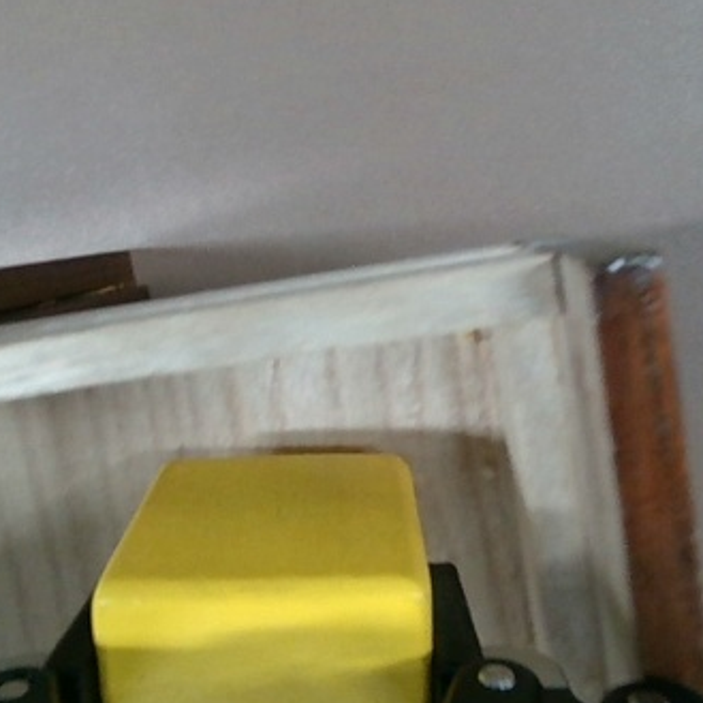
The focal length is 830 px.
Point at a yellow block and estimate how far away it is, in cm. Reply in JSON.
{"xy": [259, 603], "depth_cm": 11.6}
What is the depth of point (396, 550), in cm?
12.5
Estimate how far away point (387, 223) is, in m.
0.290
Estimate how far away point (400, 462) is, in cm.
15.6
